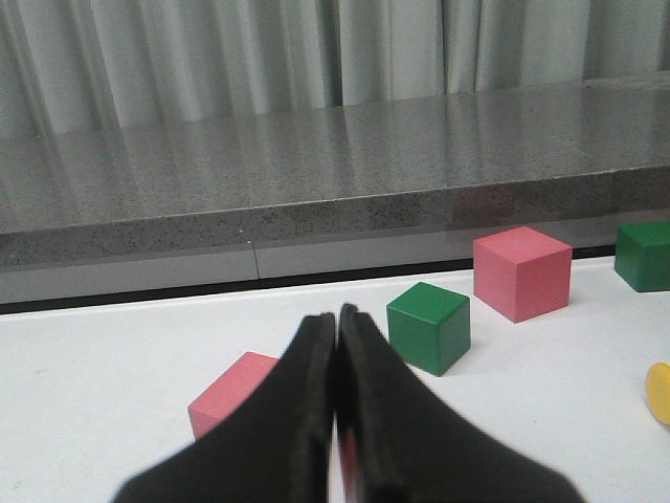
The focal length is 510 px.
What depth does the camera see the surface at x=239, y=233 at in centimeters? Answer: 54.3 centimeters
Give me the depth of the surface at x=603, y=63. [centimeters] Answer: 115.2 centimeters
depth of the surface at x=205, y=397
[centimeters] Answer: 32.5 centimeters
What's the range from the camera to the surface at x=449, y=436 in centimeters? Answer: 7.0 centimeters
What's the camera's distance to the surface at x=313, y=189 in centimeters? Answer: 56.7 centimeters
